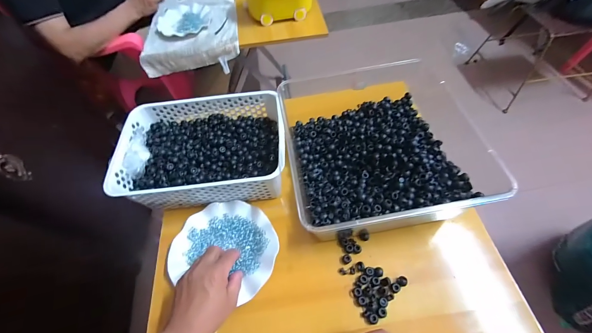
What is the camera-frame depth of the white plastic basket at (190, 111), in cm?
51.4
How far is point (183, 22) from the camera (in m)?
0.865
